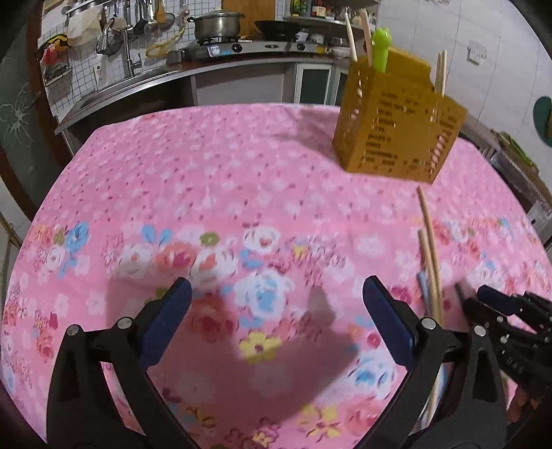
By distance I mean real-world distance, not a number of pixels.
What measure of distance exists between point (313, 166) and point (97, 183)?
0.930 ft

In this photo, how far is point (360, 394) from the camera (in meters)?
0.099

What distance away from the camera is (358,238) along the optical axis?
18.3 cm

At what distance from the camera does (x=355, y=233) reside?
187 millimetres

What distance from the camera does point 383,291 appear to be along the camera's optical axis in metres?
0.091

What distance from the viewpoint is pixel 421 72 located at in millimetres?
192

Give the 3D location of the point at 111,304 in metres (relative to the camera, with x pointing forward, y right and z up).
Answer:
(0.123, -0.131, -0.067)

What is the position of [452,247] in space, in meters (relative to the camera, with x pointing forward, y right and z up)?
(0.182, 0.204, -0.031)

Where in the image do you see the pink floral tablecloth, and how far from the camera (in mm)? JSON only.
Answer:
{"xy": [242, 166], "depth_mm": 236}

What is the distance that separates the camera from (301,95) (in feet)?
3.757

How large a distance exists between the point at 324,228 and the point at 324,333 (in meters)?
0.092

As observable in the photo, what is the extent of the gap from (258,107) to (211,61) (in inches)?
27.99

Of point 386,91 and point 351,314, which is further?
point 386,91

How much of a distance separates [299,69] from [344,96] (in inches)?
40.34

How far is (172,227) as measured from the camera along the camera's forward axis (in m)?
0.176

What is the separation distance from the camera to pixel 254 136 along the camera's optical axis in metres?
0.283

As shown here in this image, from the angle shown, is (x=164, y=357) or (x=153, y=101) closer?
(x=164, y=357)

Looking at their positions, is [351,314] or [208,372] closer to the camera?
[208,372]
